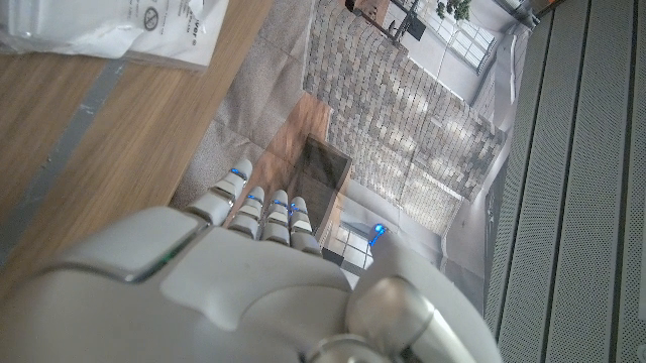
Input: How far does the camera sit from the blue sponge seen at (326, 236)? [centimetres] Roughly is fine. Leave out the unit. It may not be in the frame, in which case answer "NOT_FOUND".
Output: NOT_FOUND
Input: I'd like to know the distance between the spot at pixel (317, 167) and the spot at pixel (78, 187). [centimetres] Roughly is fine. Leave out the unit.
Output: 39
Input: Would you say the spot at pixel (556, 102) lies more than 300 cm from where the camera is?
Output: No
